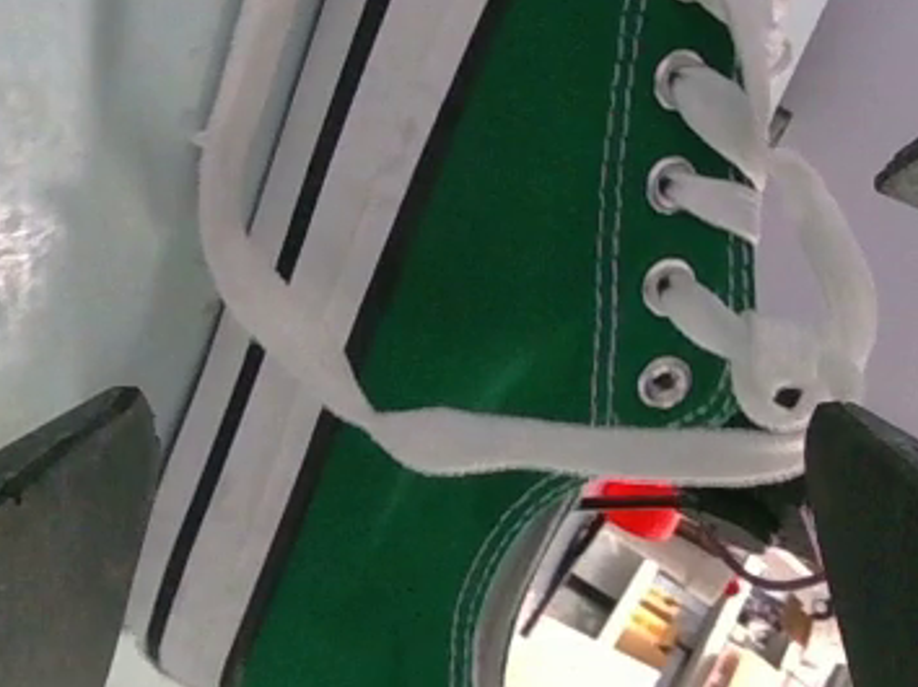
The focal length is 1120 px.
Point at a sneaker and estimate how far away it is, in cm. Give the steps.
Position in the image: (496, 346)
Edges: (203, 156), (861, 258)
Apparent span = √((861 - 203)² + (258 - 156)²) = 666 px
Actual span ≈ 10.8 cm
Distance from the camera = focal length · actual span / apparent span = 1120 · 10.8 / 666 = 18.2 cm
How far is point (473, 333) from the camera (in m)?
0.18
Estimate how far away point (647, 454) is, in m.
0.18
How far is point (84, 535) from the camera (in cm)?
12.2
